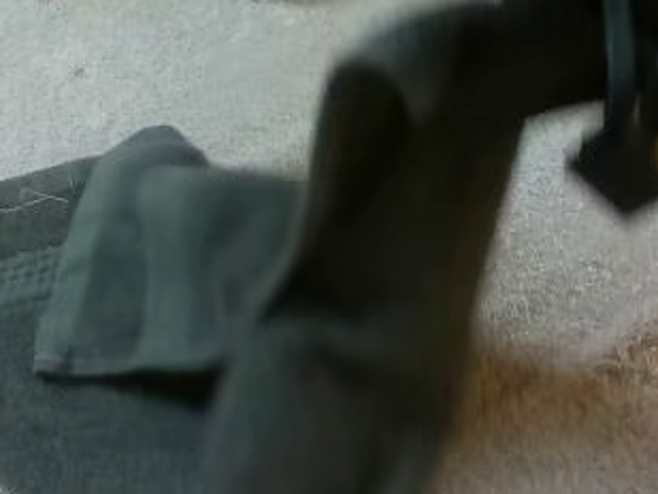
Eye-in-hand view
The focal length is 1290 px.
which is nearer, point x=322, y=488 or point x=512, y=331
Point x=322, y=488.
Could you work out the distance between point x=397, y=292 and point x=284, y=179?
144 mm.
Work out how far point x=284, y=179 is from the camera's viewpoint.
533 mm.
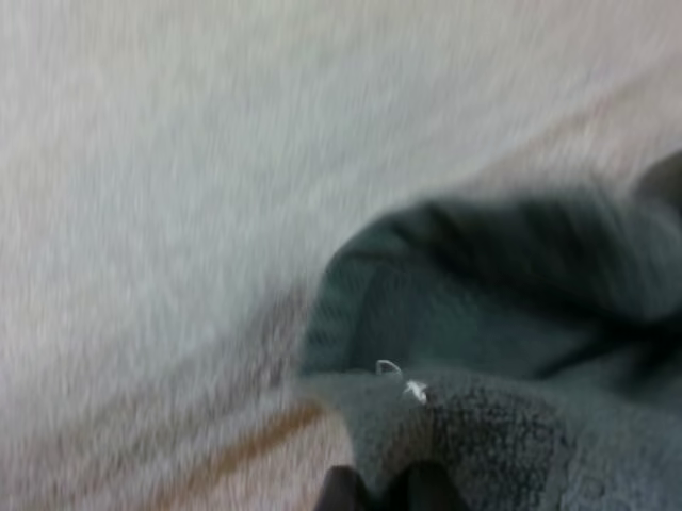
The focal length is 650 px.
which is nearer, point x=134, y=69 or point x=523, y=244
Point x=523, y=244.
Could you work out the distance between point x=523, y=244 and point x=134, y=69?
250 mm.
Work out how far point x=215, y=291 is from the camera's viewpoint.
373 mm.
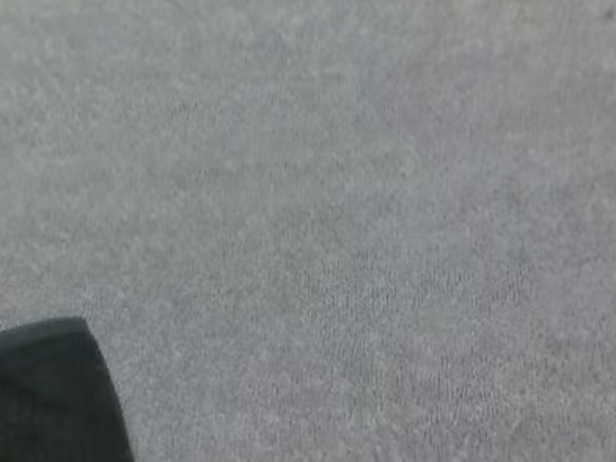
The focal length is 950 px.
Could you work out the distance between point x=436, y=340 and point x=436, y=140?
101 mm.
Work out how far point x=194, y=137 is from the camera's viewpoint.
455 mm.
